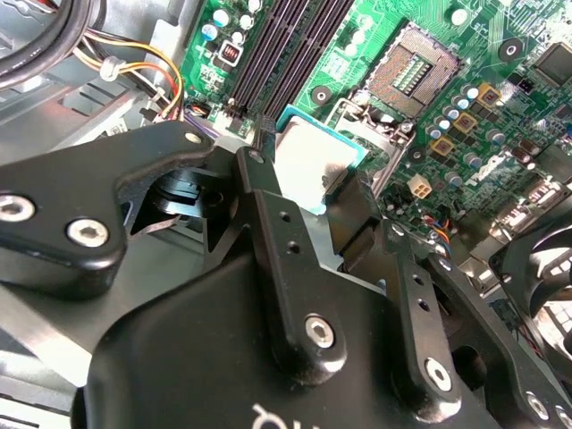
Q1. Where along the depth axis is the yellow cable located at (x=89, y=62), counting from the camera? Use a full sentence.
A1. Along the camera's viewing axis, the yellow cable located at (x=89, y=62) is 187 millimetres out.

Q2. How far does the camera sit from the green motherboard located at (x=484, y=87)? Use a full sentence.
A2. The camera's distance to the green motherboard located at (x=484, y=87) comes out to 203 millimetres.

